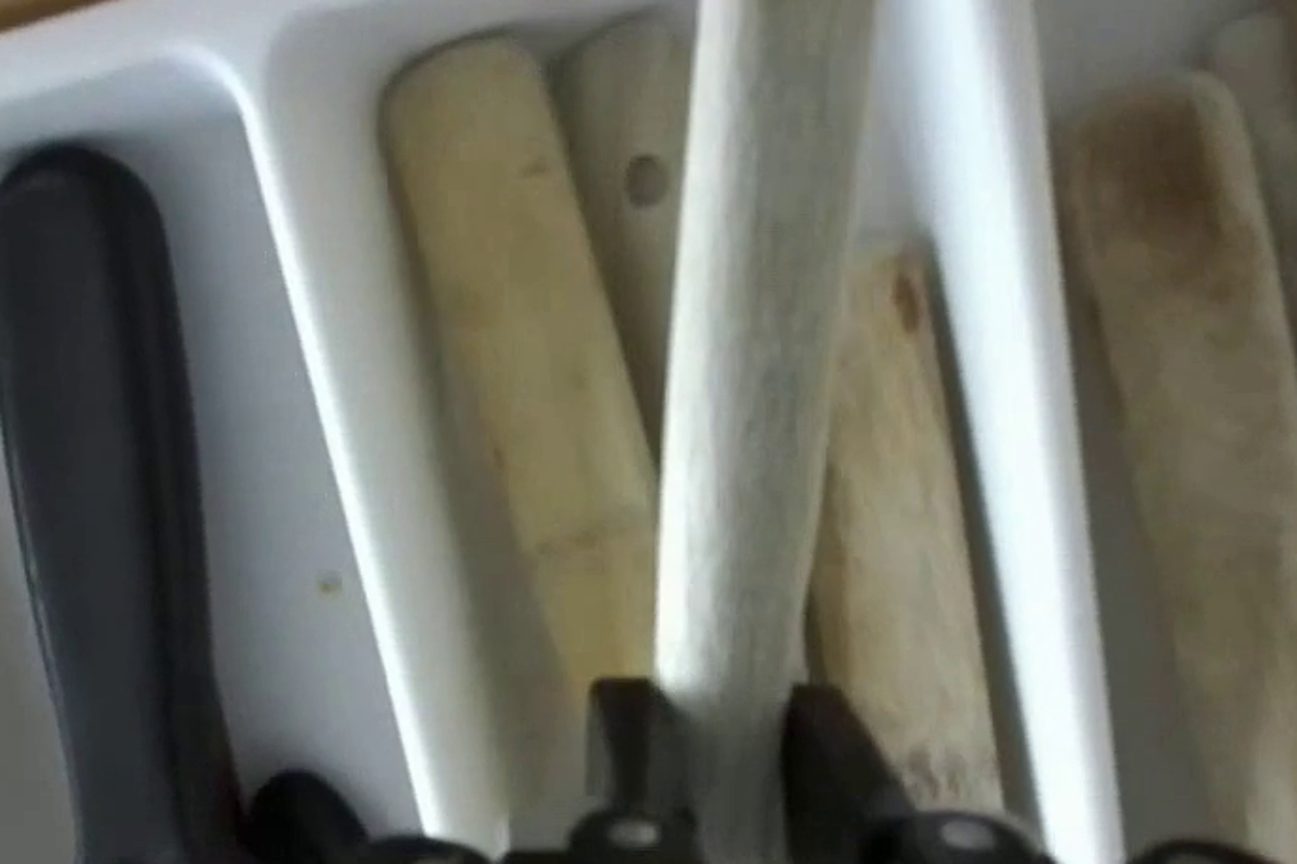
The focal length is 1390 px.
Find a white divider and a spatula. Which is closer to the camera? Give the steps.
White divider: at (377, 488), depth ≈ 20.3 cm
Spatula: at (768, 365), depth ≈ 14.4 cm
Depths: 14.4 < 20.3
Answer: spatula
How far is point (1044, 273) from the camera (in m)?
0.170
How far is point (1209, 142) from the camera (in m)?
0.187
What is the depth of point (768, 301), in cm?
14.1
